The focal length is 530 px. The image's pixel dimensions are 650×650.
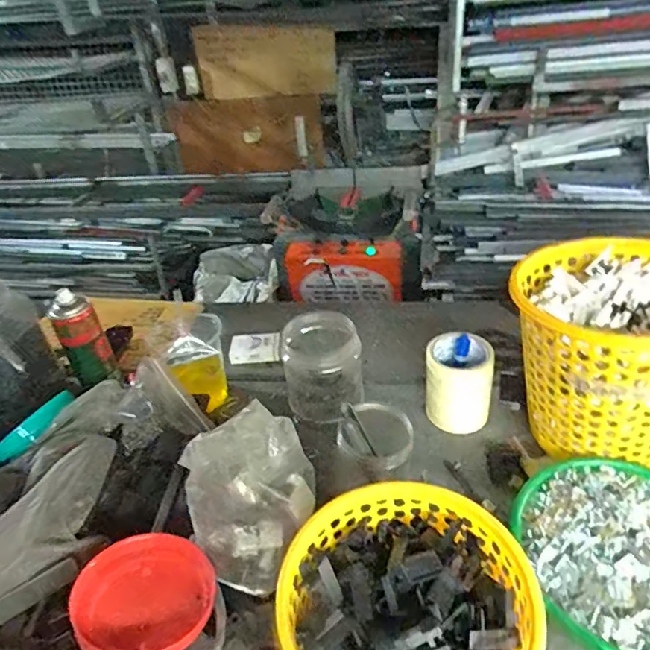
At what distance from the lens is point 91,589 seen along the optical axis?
0.55 m

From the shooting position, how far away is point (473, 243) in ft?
5.87

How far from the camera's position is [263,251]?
7.590 ft

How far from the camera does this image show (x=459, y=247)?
1.81 metres

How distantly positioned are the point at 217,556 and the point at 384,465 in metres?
0.21

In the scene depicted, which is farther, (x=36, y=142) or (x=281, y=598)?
(x=36, y=142)

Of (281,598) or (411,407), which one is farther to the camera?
(411,407)

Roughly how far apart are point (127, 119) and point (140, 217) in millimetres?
458

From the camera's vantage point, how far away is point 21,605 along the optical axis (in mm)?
579

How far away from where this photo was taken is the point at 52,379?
2.779ft

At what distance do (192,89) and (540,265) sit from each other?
6.645 ft

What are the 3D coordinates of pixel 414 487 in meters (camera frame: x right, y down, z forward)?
(0.085, 0.154, 0.503)

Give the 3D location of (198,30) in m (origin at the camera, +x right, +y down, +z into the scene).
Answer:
(-0.484, -1.126, 2.036)

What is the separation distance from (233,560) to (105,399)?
0.33 metres

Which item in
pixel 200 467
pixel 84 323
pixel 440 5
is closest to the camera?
pixel 200 467

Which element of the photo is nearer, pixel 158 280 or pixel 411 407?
pixel 411 407

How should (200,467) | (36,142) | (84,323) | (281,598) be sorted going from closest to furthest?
(281,598) → (200,467) → (84,323) → (36,142)

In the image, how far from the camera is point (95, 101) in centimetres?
209.6

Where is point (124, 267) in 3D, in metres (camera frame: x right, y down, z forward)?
(-0.808, -0.233, 2.148)

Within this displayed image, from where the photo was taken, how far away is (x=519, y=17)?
5.042ft

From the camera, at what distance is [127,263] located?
215.2cm

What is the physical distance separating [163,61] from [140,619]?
7.041 ft

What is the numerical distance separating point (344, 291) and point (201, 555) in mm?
1459
